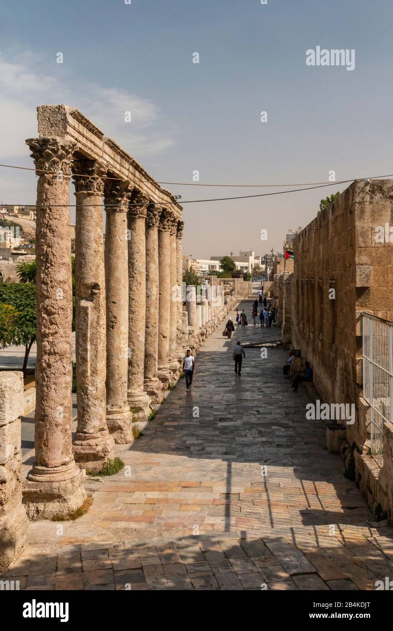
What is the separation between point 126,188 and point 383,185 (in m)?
5.47

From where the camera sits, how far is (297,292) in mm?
24719

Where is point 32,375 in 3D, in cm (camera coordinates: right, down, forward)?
(-729, 267, 2492)

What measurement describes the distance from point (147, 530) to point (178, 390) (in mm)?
10481

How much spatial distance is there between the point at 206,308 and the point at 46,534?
96.6ft

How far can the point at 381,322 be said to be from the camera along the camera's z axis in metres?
9.03

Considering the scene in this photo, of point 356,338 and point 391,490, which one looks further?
point 356,338

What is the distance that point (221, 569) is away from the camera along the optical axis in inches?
246

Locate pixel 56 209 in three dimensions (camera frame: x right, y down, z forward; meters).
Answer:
(-2.16, -1.63, 8.65)

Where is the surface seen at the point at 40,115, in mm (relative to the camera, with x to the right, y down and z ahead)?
(-2478, -3178, 8914)

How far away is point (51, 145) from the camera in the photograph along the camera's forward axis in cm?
868

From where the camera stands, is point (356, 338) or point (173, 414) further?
point (173, 414)

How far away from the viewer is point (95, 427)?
35.0 feet

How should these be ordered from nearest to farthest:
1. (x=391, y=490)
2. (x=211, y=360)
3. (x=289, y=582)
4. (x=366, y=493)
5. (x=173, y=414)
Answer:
(x=289, y=582) → (x=391, y=490) → (x=366, y=493) → (x=173, y=414) → (x=211, y=360)

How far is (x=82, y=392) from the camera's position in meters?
10.7

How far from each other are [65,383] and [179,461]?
11.3 feet

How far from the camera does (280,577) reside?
19.6ft

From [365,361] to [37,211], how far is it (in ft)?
20.0

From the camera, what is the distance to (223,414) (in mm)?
15102

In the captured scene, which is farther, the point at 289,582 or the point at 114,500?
the point at 114,500

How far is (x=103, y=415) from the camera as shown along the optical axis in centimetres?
1086

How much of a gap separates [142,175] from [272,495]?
861cm

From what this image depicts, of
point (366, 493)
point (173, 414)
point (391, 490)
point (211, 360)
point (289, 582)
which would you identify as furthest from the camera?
point (211, 360)
